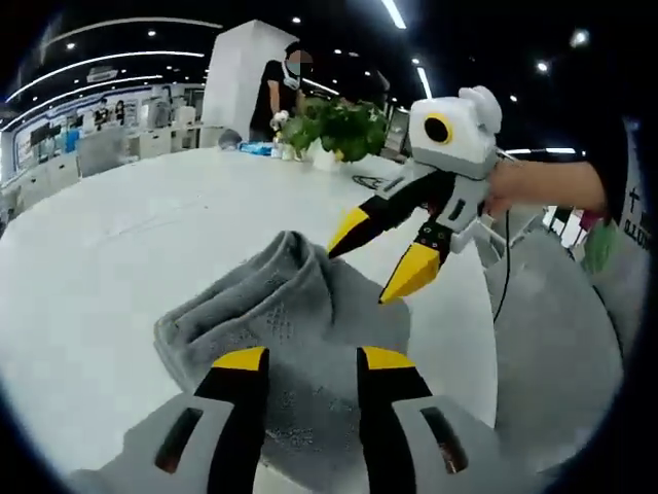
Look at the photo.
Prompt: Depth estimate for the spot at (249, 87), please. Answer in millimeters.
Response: 2461 millimetres

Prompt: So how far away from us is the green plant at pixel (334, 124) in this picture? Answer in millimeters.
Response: 644 millimetres

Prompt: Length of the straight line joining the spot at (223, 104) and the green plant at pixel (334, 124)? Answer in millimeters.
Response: 3054 millimetres

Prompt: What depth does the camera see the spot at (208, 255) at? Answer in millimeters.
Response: 263 millimetres

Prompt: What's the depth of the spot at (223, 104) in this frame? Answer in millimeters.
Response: 2549 millimetres

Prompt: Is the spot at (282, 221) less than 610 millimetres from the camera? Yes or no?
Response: yes

